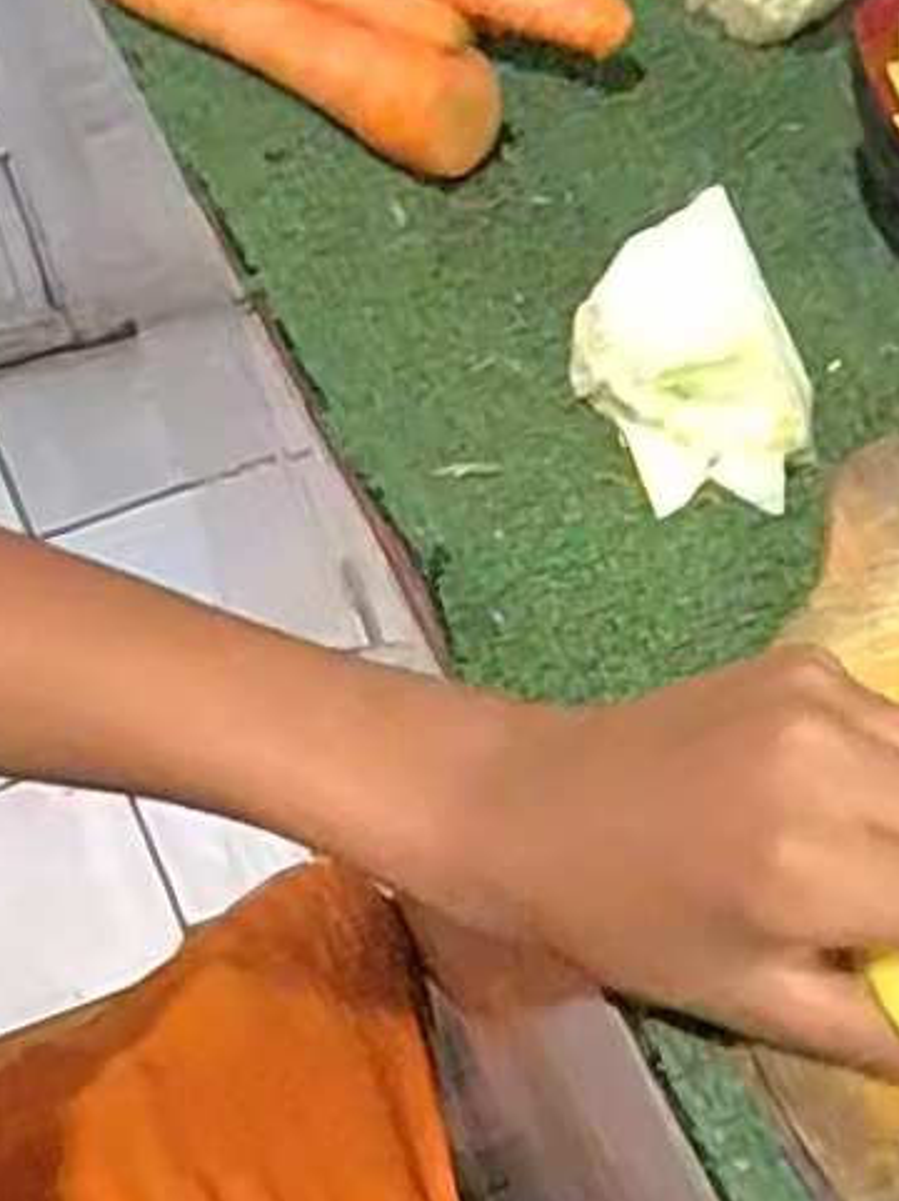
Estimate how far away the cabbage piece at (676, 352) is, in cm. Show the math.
Edges: (648, 226), (778, 516)
Real size ≈ 9.4 cm
Size in the image = √((778 − 648)² + (516 − 226)²) = 318 px
Focal length ≈ 1400 px
Depth = focal length × real size / size in the image = 1400 × 9.4 / 318 = 41.4 cm
